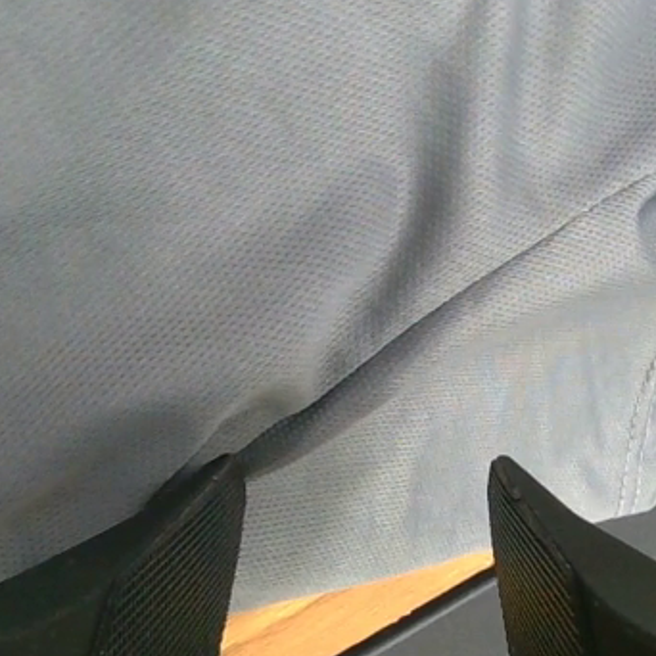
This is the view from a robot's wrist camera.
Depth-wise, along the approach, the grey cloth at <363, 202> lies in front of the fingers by 0.04 m.
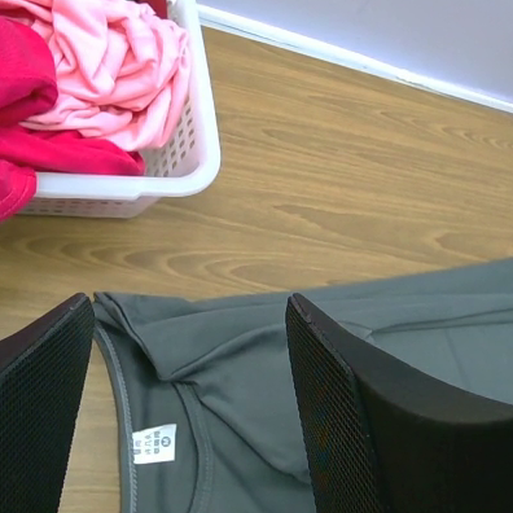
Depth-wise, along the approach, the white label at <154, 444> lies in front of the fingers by 0.04 m.
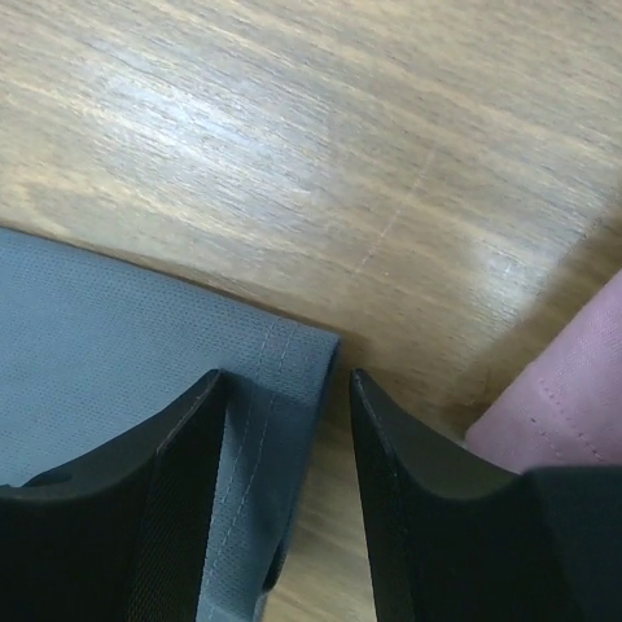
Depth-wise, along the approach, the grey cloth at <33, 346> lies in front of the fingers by 0.02 m.
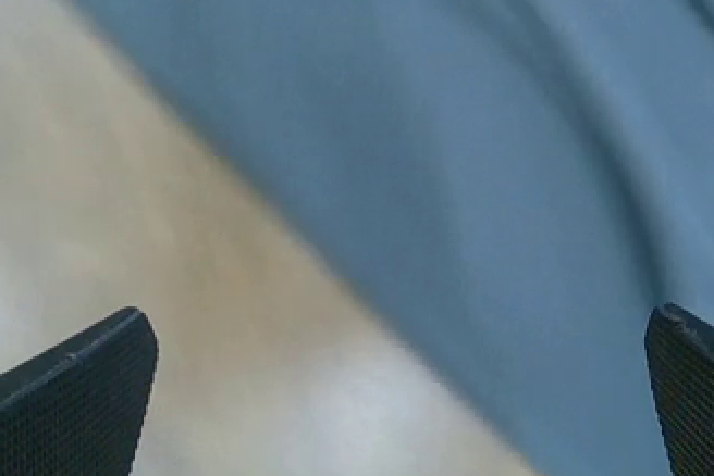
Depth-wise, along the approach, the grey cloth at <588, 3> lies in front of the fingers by 0.12 m.
